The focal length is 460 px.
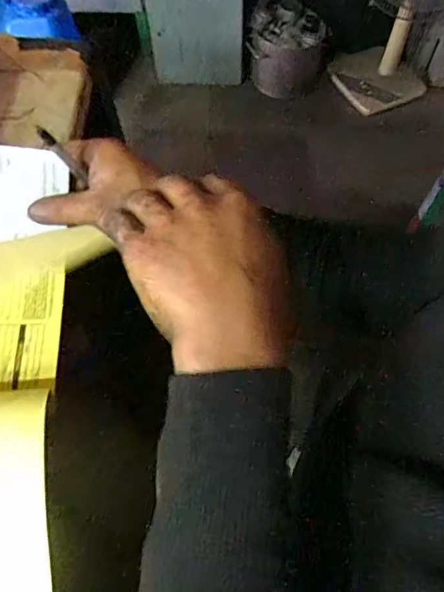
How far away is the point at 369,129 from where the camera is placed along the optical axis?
66.92 inches

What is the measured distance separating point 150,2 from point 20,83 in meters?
1.186

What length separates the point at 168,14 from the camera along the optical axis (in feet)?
4.728

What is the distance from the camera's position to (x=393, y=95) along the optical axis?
61.76 inches

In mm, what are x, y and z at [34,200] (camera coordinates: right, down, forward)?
(-151, -79, 389)

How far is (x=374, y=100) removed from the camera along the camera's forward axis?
157.0 centimetres

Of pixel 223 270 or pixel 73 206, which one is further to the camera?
pixel 73 206

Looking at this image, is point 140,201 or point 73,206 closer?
point 140,201

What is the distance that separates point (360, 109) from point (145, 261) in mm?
1580

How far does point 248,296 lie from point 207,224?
4.9 cm

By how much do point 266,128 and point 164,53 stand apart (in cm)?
44.6

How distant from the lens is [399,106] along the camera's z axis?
1.592 m

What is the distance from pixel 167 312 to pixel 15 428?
134 millimetres

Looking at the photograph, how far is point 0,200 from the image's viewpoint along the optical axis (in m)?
0.384

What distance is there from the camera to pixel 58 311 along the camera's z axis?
0.372 meters

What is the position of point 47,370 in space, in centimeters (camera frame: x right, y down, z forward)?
(-12.5, 5.3, 35.8)

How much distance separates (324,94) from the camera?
63.26 inches

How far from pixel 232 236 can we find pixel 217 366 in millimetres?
76

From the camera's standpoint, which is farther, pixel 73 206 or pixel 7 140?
pixel 7 140

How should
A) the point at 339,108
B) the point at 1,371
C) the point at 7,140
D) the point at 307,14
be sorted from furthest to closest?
the point at 339,108 > the point at 307,14 > the point at 7,140 > the point at 1,371

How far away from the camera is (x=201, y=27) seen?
1.456 meters

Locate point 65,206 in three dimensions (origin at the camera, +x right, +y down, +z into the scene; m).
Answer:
(-0.123, -0.072, 0.378)

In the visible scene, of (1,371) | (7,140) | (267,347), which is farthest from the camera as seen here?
(7,140)
